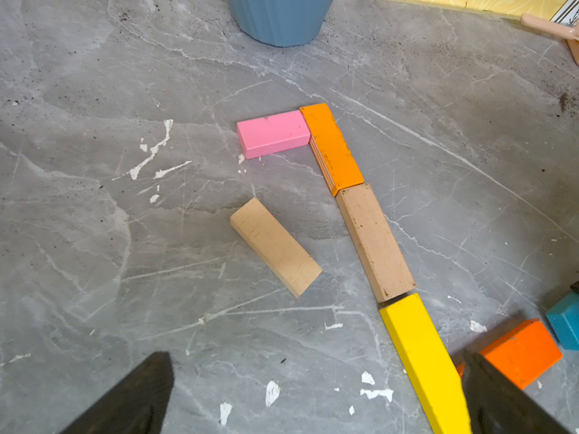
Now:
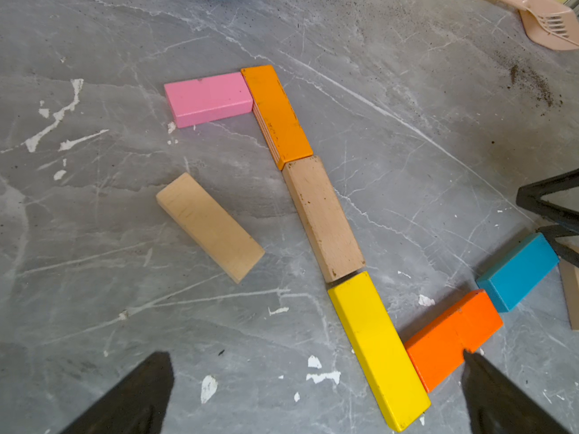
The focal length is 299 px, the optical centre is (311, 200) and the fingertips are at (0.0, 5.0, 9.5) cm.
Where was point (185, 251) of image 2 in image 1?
[252, 266]
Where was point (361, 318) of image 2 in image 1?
[412, 338]
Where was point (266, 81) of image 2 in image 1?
[322, 116]
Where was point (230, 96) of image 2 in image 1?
[290, 131]
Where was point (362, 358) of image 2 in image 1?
[414, 377]
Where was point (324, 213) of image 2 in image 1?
[375, 236]
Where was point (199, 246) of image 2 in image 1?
[264, 262]
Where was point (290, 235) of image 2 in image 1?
[344, 256]
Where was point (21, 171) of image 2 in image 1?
[127, 195]
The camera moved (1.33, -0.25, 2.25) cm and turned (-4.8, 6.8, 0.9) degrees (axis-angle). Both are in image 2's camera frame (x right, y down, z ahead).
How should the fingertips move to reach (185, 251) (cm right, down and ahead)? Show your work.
Match in image 1: (252, 266)
Lens distortion: small
Corrected for the turn = (252, 266) rotated by (4.8, -6.8, -0.9) degrees = (216, 243)
Parallax in x = 216 - 185 = 31 px
Pixels from centre = 216 - 311 = -95 px
Depth = (focal length × move right - pixels from centre × move ahead) / parallax = (299 × 1.33 - (-95) × 2.25) / 31 = (397.67 - (-213.75)) / 31 = 611.42 / 31 = 19.7 cm
Right of the camera ≈ -8.3 cm
Down from the camera ≈ 3.2 cm
From the fingertips = (right, down, depth) - fingertips = (-8.3, 3.2, 19.7) - (0.0, 5.0, 9.5) = (-8.3, -1.8, 10.2) cm
If I closed now, would that point be between the fingertips? no
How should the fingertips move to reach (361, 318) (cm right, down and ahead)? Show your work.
Match in image 1: (412, 338)
Lens distortion: small, but non-square pixels can throw off triangulation
Depth ≈ 20.1 cm
Right of the camera ≈ 3.4 cm
Down from the camera ≈ 7.5 cm
From the fingertips = (right, down, depth) - fingertips = (3.4, 7.5, 20.1) - (0.0, 5.0, 9.5) = (3.4, 2.5, 10.6) cm
If I closed now, would that point be between the fingertips? no
